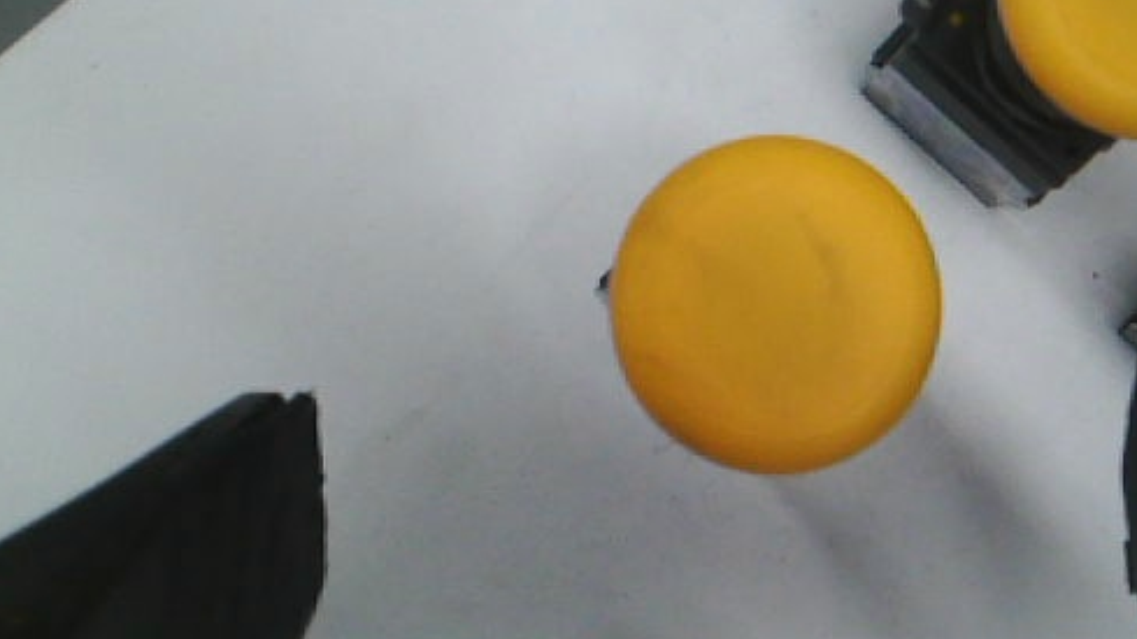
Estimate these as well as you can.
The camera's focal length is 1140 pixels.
How much jaw opening does the yellow button require? In centimetres, please.
3.8 centimeters
